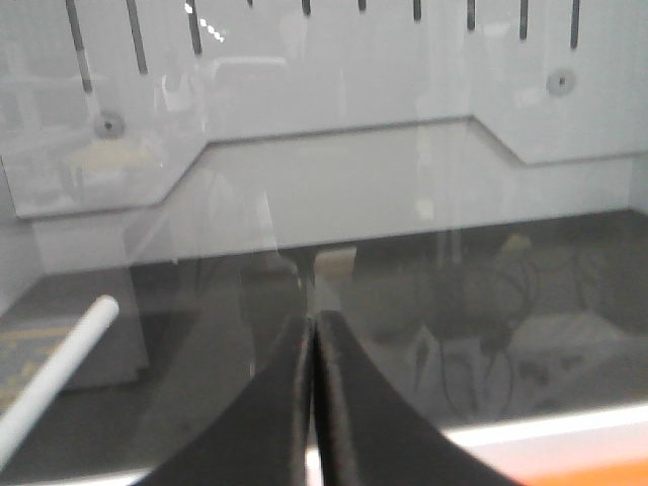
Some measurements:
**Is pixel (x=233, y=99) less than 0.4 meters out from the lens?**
No.

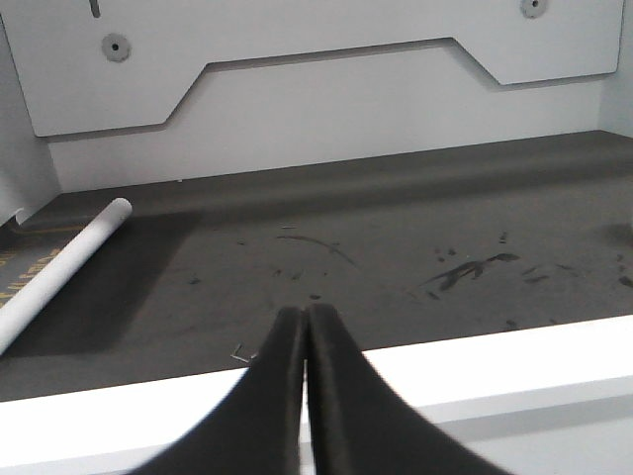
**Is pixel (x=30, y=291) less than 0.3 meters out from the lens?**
No.

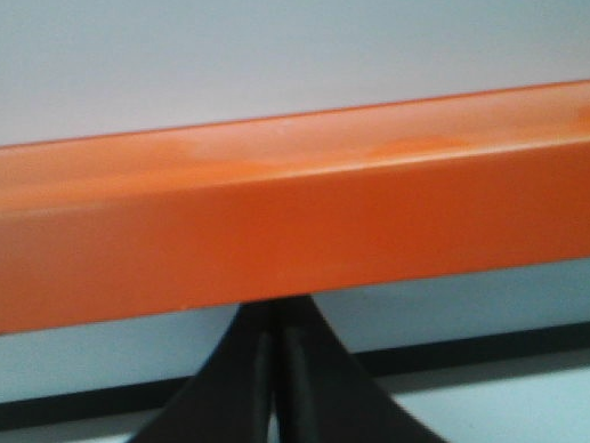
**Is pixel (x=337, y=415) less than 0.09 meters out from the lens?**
Yes.

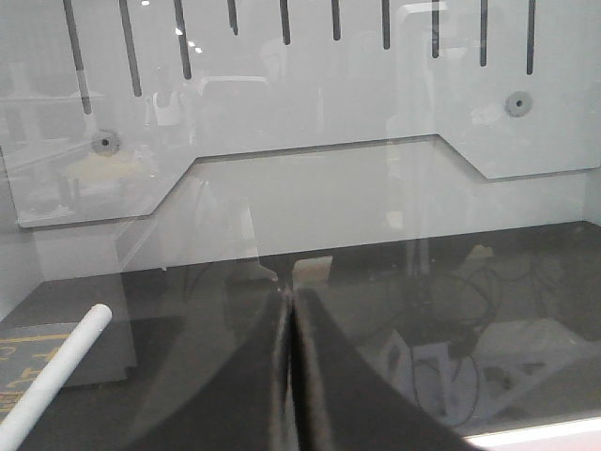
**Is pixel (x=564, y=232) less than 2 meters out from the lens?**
Yes.

